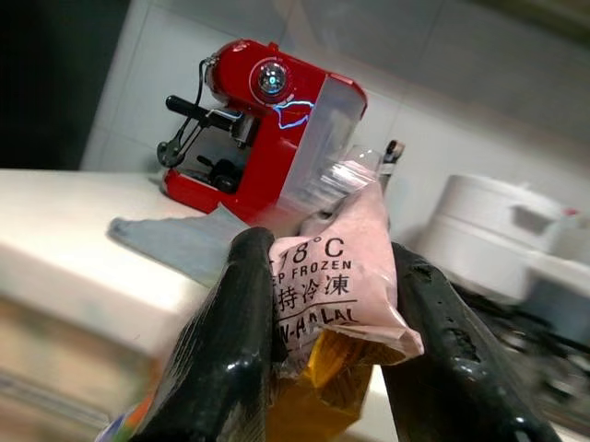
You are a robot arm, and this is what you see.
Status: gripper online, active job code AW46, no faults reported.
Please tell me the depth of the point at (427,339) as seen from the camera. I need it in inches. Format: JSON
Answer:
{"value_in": 2.3}
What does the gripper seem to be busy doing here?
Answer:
Holding a food packet
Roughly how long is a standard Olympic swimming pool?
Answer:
An Olympic swimming pool is 50 metres long.
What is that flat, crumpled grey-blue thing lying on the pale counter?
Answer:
It looks like a folded cloth.
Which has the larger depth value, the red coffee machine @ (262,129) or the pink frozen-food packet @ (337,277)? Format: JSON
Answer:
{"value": "red coffee machine"}
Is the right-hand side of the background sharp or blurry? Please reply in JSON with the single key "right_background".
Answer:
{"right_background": "blurry"}
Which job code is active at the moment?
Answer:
AW46
